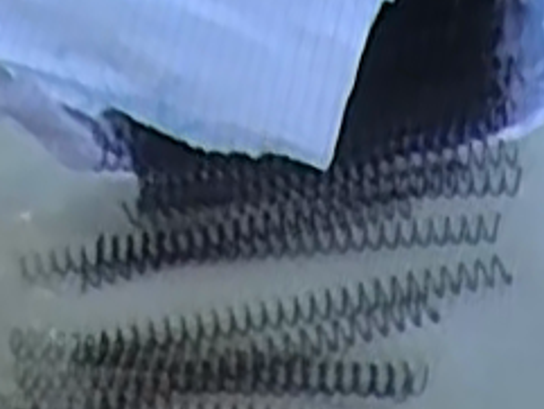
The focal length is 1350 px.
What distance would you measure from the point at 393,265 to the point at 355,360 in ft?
0.141

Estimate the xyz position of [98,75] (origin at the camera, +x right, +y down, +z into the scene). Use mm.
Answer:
(-68, -50, 530)

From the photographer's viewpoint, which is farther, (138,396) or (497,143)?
(497,143)

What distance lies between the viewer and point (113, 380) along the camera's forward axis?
50.4 centimetres

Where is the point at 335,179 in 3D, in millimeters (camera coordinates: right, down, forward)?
(26, -10, 552)

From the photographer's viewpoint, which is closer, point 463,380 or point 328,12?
point 463,380

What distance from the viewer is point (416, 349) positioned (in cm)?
48.1

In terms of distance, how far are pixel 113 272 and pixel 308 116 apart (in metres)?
0.101

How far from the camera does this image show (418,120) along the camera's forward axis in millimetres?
554

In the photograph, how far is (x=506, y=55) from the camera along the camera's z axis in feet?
1.915

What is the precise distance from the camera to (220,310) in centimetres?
51.7

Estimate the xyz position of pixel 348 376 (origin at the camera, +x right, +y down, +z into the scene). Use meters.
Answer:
(0.027, 0.061, 0.482)

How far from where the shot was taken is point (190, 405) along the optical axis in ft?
1.605

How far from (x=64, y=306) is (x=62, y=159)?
3.75 inches

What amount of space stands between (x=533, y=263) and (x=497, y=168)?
5.2 cm

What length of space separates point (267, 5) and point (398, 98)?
6.7 cm

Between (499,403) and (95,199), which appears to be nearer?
(499,403)

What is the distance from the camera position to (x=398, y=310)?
1.612 feet

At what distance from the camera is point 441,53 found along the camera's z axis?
21.99 inches

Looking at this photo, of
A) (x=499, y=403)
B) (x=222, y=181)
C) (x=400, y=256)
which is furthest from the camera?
(x=222, y=181)

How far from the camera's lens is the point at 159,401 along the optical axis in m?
0.494

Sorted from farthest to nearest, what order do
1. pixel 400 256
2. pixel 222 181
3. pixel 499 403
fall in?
pixel 222 181 > pixel 400 256 > pixel 499 403

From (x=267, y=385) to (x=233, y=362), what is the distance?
0.017 metres
